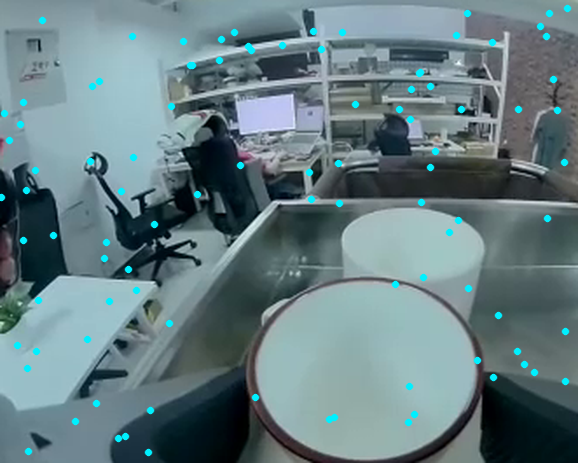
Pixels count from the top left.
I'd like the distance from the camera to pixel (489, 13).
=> 2.24 metres
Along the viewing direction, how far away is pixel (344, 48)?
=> 2.65 metres
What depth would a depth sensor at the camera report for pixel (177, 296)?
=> 2.22 metres
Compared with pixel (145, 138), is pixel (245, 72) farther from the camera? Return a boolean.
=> true
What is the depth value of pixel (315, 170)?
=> 2.91 metres
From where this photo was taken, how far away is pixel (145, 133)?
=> 2.91 metres
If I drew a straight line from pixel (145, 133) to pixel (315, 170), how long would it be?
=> 1.97 metres
